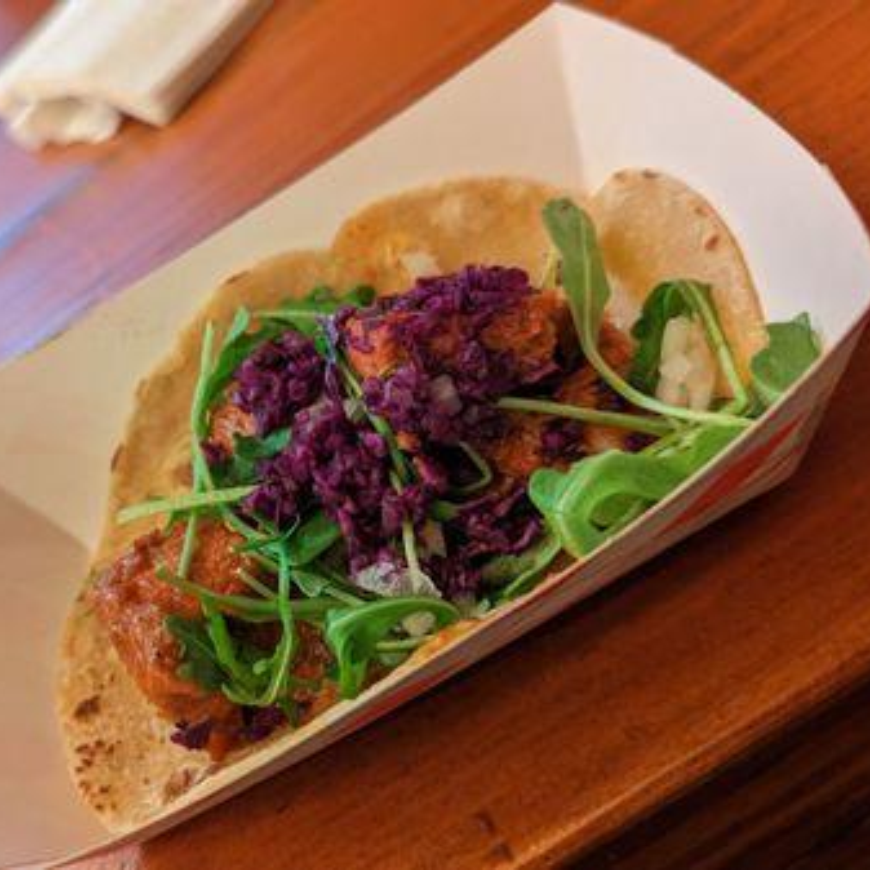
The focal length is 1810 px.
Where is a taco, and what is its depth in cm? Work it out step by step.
Position in the image: (396, 455)
Edges: (60, 703), (721, 223)
Span in the image = √((721 − 60)² + (703 − 223)²) = 817 px
Actual span ≈ 13.7 cm
Depth = focal length × actual span / span in the image = 1810 × 13.7 / 817 = 30.4 cm
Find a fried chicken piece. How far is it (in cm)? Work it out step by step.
Position in the image: (158, 602)
Edges: (161, 711), (174, 527)
Span in the image = √((174 − 161)² + (711 − 527)²) = 184 px
Actual span ≈ 3.1 cm
Depth = focal length × actual span / span in the image = 1810 × 3.1 / 184 = 30.5 cm
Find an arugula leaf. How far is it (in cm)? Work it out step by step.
Position in the image: (595, 303)
Edges: (543, 207), (680, 419)
Span in the image = √((680 − 543)² + (419 − 207)²) = 252 px
Actual span ≈ 4.2 cm
Depth = focal length × actual span / span in the image = 1810 × 4.2 / 252 = 30.2 cm
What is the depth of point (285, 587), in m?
0.303
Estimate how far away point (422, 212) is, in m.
0.341
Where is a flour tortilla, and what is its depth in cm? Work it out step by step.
Position in the image: (391, 267)
Edges: (60, 721), (623, 174)
Span in the image = √((623 − 60)² + (721 − 174)²) = 785 px
Actual span ≈ 14.6 cm
Depth = focal length × actual span / span in the image = 1810 × 14.6 / 785 = 33.7 cm
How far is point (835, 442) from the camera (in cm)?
27.2
